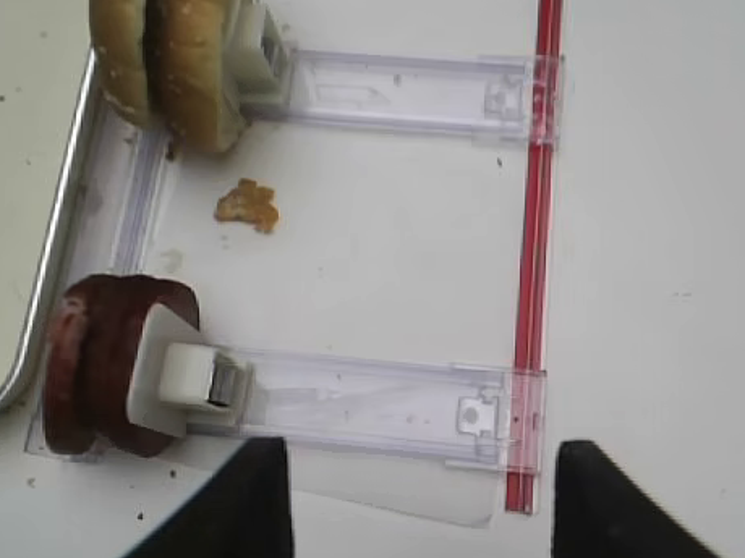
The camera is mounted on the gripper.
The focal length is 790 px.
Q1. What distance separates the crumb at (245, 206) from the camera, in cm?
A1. Around 32.6 cm.

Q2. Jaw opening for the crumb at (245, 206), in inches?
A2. Around 1.0 in.

